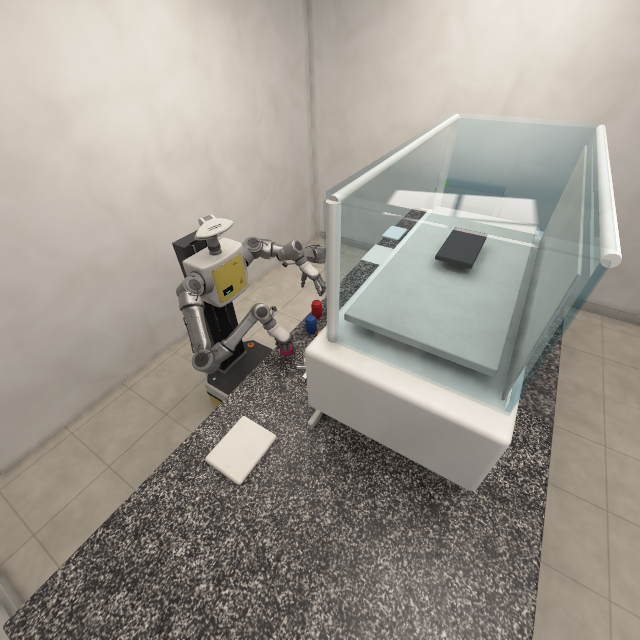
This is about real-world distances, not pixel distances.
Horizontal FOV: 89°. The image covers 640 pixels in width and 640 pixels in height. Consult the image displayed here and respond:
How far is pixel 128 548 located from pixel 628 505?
254.2cm

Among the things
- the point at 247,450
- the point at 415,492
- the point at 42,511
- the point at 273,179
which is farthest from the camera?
the point at 273,179

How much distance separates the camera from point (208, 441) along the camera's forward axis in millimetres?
1273

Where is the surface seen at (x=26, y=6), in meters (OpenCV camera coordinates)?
(-1.356, -1.448, 1.484)

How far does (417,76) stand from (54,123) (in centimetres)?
270.4

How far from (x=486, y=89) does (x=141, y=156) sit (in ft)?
8.77

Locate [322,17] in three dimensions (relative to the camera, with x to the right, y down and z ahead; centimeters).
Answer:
(2.3, -272.3, 289.2)

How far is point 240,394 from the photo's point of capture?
56.56 inches

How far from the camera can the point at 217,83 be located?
2420mm

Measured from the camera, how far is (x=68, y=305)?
2.06 m

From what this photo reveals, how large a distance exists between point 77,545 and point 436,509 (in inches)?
76.80

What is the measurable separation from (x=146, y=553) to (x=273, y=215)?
3.12m

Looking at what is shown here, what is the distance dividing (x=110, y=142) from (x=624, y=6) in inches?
129.66

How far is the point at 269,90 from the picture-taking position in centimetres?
286.6

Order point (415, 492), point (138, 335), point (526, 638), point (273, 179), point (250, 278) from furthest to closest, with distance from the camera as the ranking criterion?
point (250, 278), point (273, 179), point (138, 335), point (415, 492), point (526, 638)

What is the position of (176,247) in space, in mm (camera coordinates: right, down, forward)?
(-759, -384, 1700)

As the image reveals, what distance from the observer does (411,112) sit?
2.95m

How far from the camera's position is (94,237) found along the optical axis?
81.05 inches

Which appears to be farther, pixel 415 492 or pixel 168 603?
pixel 415 492

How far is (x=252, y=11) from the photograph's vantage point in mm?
2464

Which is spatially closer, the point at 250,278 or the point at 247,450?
the point at 247,450

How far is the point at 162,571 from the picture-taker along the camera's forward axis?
38.04 inches

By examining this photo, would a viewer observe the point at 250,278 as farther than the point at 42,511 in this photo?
Yes
